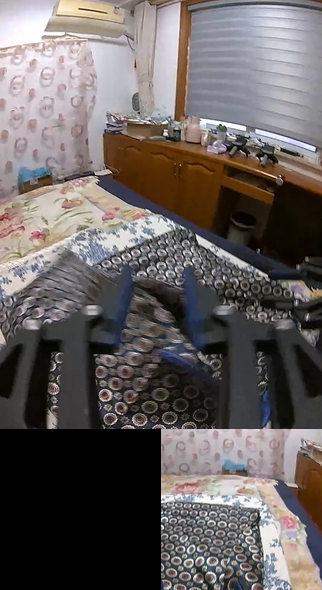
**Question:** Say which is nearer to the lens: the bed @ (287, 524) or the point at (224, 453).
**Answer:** The bed @ (287, 524)

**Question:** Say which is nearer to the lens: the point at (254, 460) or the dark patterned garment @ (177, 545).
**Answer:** The dark patterned garment @ (177, 545)

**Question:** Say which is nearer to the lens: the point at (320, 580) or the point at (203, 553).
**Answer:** The point at (203, 553)

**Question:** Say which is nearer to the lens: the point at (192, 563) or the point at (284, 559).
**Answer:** The point at (192, 563)

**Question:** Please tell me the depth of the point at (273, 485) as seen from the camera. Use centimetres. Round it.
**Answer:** 140 cm

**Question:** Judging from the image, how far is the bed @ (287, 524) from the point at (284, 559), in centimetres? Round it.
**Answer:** 63 cm

